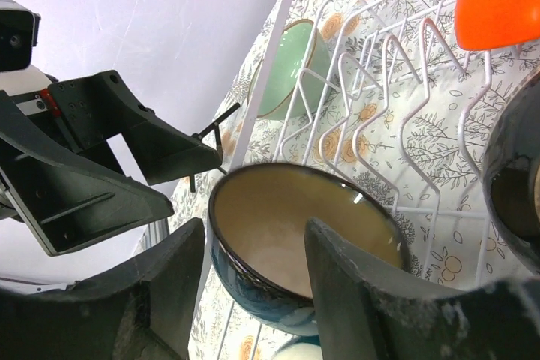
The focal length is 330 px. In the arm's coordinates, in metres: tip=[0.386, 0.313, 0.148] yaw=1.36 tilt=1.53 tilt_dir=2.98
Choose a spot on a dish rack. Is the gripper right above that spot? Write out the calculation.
Dish rack: at (430, 39)
Where the gripper would land: (424, 284)
Error right in the picture ≈ 0.074 m
Error up in the picture ≈ 0.195 m
Picture right, in the arm's axes = (cos(yaw), sin(yaw)) = (cos(1.36), sin(1.36)) = (0.209, 0.978)
Picture up, in the arm's axes = (-sin(yaw), cos(yaw)) = (-0.978, 0.209)
Move = error right × picture right + error up × picture up = 0.074 × (0.209, 0.978) + 0.195 × (-0.978, 0.209) = (-0.175, 0.113) m
Target = tip + move = (0.386, 0.313) + (-0.175, 0.113) = (0.211, 0.426) m
Length of the move = √((-0.175)² + 0.113²) = 0.208 m
Lined up (within 0.02 m)? 0.208 ≥ 0.02, so no
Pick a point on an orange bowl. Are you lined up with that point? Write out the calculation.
Orange bowl: at (496, 22)
Where the gripper would land: (424, 284)
Error right in the picture ≈ 0.111 m
Error up in the picture ≈ 0.067 m
Picture right, in the arm's axes = (cos(yaw), sin(yaw)) = (cos(1.36), sin(1.36)) = (0.209, 0.978)
Picture up, in the arm's axes = (-sin(yaw), cos(yaw)) = (-0.978, 0.209)
Move = error right × picture right + error up × picture up = 0.111 × (0.209, 0.978) + 0.067 × (-0.978, 0.209) = (-0.042, 0.123) m
Target = tip + move = (0.386, 0.313) + (-0.042, 0.123) = (0.344, 0.436) m
Length of the move = √((-0.042)² + 0.123²) = 0.130 m
Lined up (within 0.02 m)? 0.130 ≥ 0.02, so no
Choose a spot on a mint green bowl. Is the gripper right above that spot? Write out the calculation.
Mint green bowl: at (286, 65)
Where the gripper would land: (424, 284)
Error right in the picture ≈ -0.064 m
Error up in the picture ≈ 0.284 m
Picture right, in the arm's axes = (cos(yaw), sin(yaw)) = (cos(1.36), sin(1.36)) = (0.209, 0.978)
Picture up, in the arm's axes = (-sin(yaw), cos(yaw)) = (-0.978, 0.209)
Move = error right × picture right + error up × picture up = -0.064 × (0.209, 0.978) + 0.284 × (-0.978, 0.209) = (-0.291, -0.003) m
Target = tip + move = (0.386, 0.313) + (-0.291, -0.003) = (0.095, 0.310) m
Length of the move = √((-0.291)² + (-0.003)²) = 0.291 m
Lined up (within 0.02 m)? 0.291 ≥ 0.02, so no
